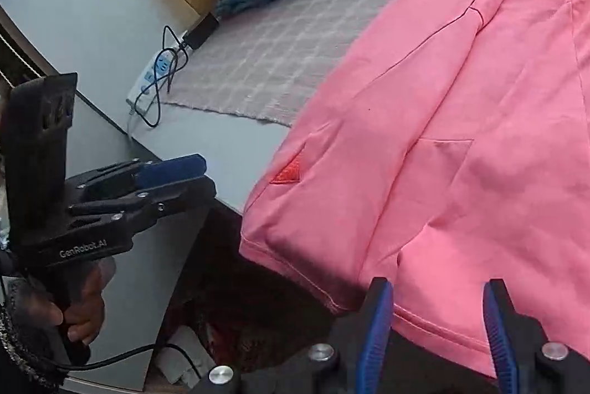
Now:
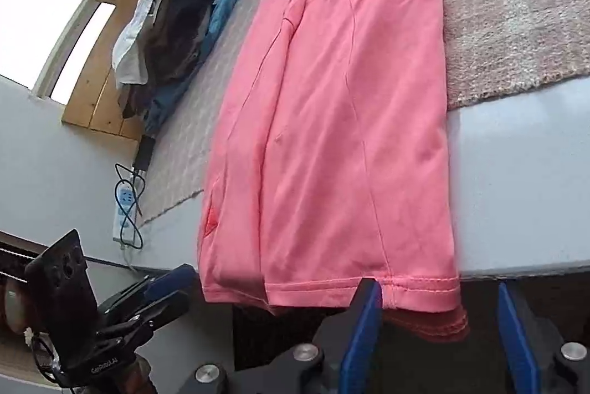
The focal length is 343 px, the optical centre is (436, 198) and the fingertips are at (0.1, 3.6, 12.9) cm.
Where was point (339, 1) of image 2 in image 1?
[557, 42]
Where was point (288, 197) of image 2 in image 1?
[447, 223]
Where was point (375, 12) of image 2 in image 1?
out of view
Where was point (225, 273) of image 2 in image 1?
[292, 245]
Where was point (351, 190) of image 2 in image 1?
[569, 273]
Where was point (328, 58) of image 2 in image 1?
[542, 101]
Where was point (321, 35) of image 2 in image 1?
[528, 64]
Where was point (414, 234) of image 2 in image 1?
out of view
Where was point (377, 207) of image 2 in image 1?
out of view
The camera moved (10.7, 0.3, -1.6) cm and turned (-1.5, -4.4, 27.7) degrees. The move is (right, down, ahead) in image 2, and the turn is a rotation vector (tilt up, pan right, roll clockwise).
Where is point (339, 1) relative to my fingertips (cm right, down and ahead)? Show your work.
Match in image 1: (557, 42)
Lens distortion: too large to triangulate
Depth ≈ 21.4 cm
Right of the camera ≈ -7.2 cm
Down from the camera ≈ -14.4 cm
From the fingertips = (right, down, depth) - fingertips = (-7.2, -14.4, 21.4) - (0.1, 3.6, 12.9) = (-7.3, -18.0, 8.5) cm
Is that point where the fingertips would close? no
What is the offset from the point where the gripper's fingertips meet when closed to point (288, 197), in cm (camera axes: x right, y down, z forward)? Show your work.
Match in image 1: (447, 223)
Lens distortion: small
Without the rotation = (447, 223) rotated by (1.5, 4.4, -27.7) degrees = (481, 200)
Disparity in x = 481 - 288 = 193 px
Pixels from centre = 481 - 436 = 45 px
Depth = (focal length × move right - pixels from centre × move ahead) / disparity = (343 × 10.7 - 45 × (-1.6)) / 193 = (3670.1 - (-72)) / 193 = 3742.1 / 193 = 19.4 cm
Right of the camera ≈ -9.0 cm
Down from the camera ≈ -0.1 cm
From the fingertips = (right, down, depth) - fingertips = (-9.0, -0.1, 19.4) - (0.1, 3.6, 12.9) = (-9.1, -3.7, 6.5) cm
Is that point where the fingertips would close? no
